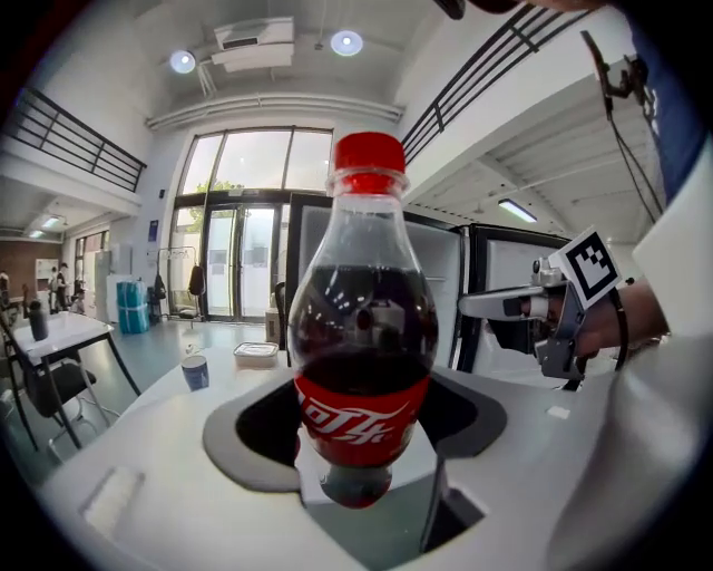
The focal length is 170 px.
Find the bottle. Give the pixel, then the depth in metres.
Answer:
[363,334], 0.048 metres

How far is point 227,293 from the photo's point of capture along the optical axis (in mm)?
2982

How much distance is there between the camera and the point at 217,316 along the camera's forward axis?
2.95 meters

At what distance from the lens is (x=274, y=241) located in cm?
300.1

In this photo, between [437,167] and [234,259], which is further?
[234,259]

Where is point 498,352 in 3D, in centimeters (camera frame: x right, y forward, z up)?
(35.2, 32.7, -16.9)

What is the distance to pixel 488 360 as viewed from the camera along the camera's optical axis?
0.34 meters

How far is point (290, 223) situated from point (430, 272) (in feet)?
1.28

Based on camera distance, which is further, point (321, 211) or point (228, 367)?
point (228, 367)

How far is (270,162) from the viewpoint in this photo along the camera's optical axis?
2784mm

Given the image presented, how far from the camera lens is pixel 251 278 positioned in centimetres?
305.6

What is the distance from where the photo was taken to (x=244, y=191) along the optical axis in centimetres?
272.3

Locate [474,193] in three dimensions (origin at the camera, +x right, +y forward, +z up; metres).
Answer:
(1.995, 2.303, 1.551)

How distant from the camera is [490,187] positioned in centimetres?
200.5

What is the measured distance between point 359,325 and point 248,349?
68.0cm

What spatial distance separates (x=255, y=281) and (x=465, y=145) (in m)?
3.87

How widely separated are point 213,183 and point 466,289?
443.6cm

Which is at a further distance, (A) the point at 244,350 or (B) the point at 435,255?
(A) the point at 244,350
